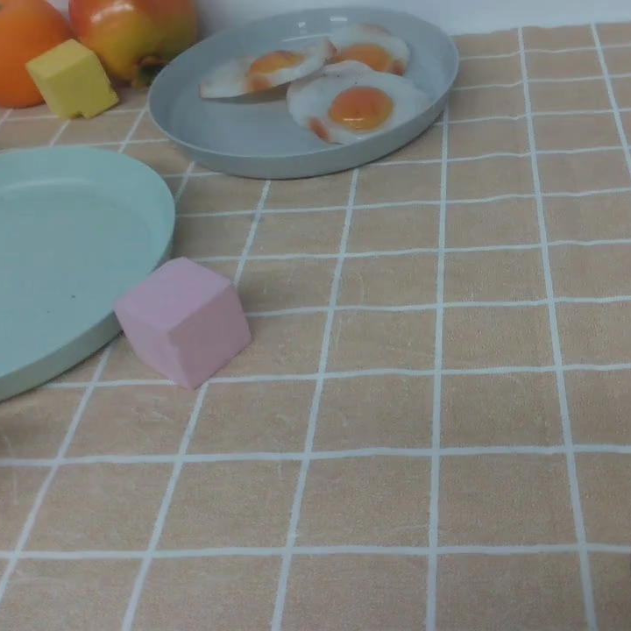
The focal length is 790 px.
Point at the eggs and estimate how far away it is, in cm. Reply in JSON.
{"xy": [358, 108], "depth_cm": 45.6}
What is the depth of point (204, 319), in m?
0.315
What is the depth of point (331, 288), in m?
0.363
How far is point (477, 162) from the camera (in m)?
0.428
